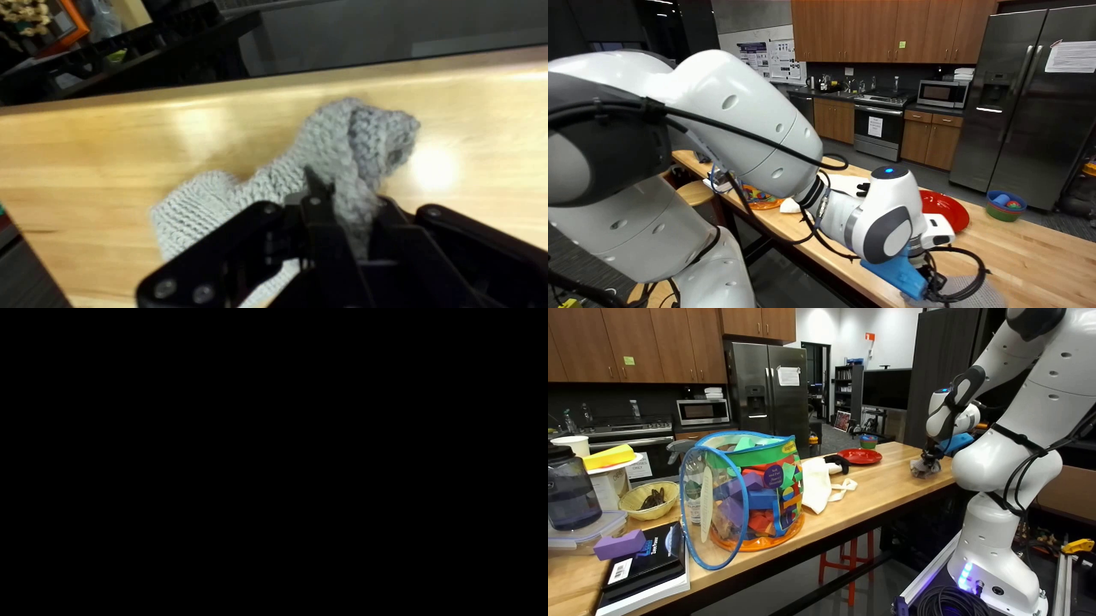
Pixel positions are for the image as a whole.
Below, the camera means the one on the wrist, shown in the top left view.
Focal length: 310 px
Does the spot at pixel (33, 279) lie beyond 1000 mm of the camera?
no
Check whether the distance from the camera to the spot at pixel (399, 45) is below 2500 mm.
yes
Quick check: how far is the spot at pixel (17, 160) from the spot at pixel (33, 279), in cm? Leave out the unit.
48.9
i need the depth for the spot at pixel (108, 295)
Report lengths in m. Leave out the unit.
0.423
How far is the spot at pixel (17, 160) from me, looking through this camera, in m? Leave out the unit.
0.323
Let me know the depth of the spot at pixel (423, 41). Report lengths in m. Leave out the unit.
1.061
